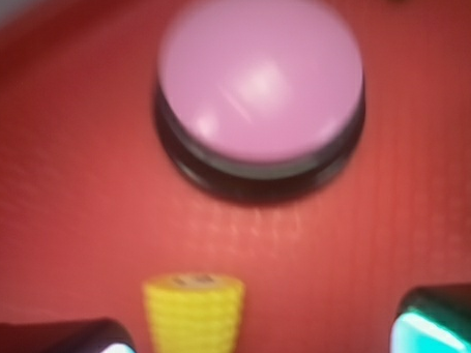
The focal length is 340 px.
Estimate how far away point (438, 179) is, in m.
0.152
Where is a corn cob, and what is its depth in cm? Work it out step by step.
Location: (195, 331)
Opposite edges: (151, 337), (237, 337)
Span in pixels = 237 - 151 = 86 px
Actual span ≈ 2.9 cm
Depth = focal length × actual span / span in pixels = 340 × 2.9 / 86 = 11.5 cm
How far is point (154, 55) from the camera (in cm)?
15.0
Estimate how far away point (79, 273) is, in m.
0.132
